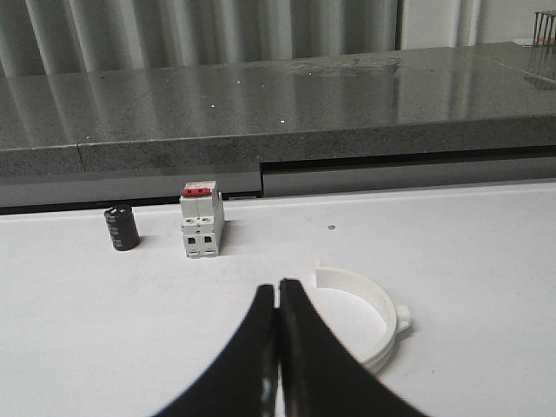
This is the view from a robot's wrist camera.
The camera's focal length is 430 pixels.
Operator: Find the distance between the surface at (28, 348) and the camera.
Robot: approx. 37 centimeters
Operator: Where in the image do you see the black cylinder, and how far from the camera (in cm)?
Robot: (122, 228), 48 centimeters
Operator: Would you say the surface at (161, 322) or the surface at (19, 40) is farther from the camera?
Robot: the surface at (19, 40)
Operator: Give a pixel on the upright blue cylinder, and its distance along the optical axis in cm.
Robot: I can't answer that: there isn't an upright blue cylinder in the photo.
